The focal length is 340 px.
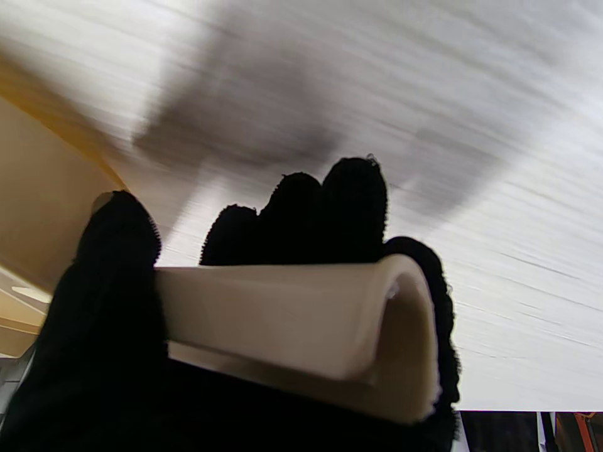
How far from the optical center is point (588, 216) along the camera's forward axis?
0.12 meters

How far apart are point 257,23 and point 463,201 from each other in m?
0.09

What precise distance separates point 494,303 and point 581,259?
0.06m

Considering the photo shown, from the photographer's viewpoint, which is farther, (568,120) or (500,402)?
(500,402)

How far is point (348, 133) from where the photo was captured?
0.10 meters

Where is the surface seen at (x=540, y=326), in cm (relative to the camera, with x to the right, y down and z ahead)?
(13.8, 5.9, 21.1)

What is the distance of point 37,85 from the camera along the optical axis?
4.00 inches

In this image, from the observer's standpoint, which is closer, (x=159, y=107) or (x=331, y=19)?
(x=331, y=19)

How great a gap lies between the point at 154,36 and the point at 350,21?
4.9cm

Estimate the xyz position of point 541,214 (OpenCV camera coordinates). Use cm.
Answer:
(8.1, -0.4, 12.5)

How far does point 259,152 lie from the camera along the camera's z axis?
4.59 inches

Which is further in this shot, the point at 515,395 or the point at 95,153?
the point at 515,395

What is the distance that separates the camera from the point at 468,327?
230 millimetres

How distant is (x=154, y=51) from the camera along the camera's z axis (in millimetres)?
89

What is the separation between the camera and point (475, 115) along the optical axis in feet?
0.31

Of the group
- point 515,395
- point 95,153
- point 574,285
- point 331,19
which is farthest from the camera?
point 515,395

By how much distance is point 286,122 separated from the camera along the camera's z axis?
0.10 meters

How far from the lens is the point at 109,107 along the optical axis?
0.351ft

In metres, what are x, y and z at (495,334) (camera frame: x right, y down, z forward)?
(0.125, 0.071, 0.234)

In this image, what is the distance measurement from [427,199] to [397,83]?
0.05 metres

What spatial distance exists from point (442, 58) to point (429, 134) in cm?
2.3

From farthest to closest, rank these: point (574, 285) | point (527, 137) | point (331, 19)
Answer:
point (574, 285) → point (527, 137) → point (331, 19)
